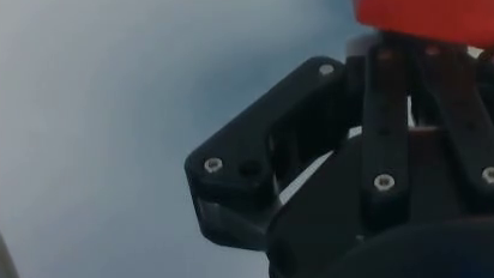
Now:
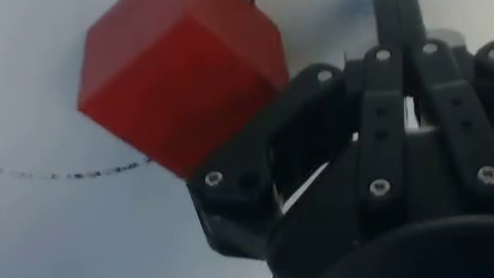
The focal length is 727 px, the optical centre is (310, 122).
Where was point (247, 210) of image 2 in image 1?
moved
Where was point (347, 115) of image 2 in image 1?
moved
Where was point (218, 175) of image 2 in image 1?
moved
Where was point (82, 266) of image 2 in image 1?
[300, 35]
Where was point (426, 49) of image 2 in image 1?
moved
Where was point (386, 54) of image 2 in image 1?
moved
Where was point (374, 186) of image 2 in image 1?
moved
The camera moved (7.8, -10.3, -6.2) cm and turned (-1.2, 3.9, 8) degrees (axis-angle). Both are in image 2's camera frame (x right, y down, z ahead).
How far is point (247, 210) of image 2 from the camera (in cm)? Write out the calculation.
Same point in image 1: it moved, so can't triangulate
Depth ~ 16.2 cm
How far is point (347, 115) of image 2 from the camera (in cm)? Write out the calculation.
Same point in image 1: it moved, so can't triangulate
Depth ~ 19.7 cm
